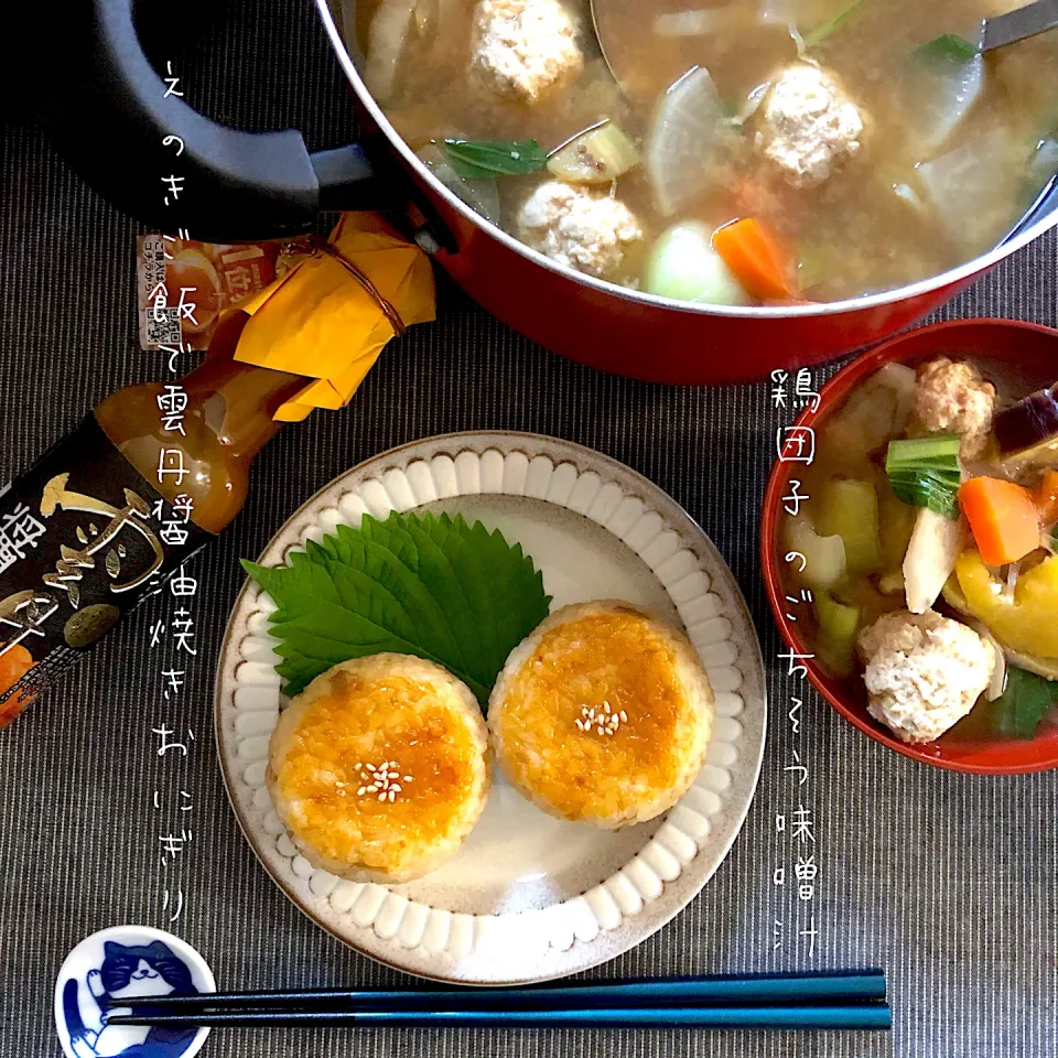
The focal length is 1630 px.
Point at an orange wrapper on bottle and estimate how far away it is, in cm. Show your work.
Location: (338, 312)
Opposite edges: (274, 418), (407, 241)
Size in pixels = √((407 - 274)² + (418 - 241)²) = 221 px
Real size ≈ 6.2 cm
Depth = focal length · real size / size in pixels = 1630 · 6.2 / 221 = 45.7 cm
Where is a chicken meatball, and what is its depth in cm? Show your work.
Location: (922, 672)
Opposite edges: (864, 682), (995, 658)
Size in pixels = √((995 - 864)² + (682 - 658)²) = 133 px
Real size ≈ 3.6 cm
Depth = focal length · real size / size in pixels = 1630 · 3.6 / 133 = 44.1 cm
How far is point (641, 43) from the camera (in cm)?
41.4
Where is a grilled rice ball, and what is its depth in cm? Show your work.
Location: (379, 768)
Opposite edges: (328, 870), (432, 662)
Size in pixels = √((432 - 328)² + (870 - 662)²) = 233 px
Real size ≈ 6.4 cm
Depth = focal length · real size / size in pixels = 1630 · 6.4 / 233 = 44.8 cm
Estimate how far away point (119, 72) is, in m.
0.364
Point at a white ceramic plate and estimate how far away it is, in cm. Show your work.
Location: (520, 848)
Opposite edges: (481, 980), (560, 442)
Size in pixels = √((560 - 481)² + (980 - 442)²) = 544 px
Real size ≈ 15.7 cm
Depth = focal length · real size / size in pixels = 1630 · 15.7 / 544 = 47.0 cm
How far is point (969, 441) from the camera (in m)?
0.443
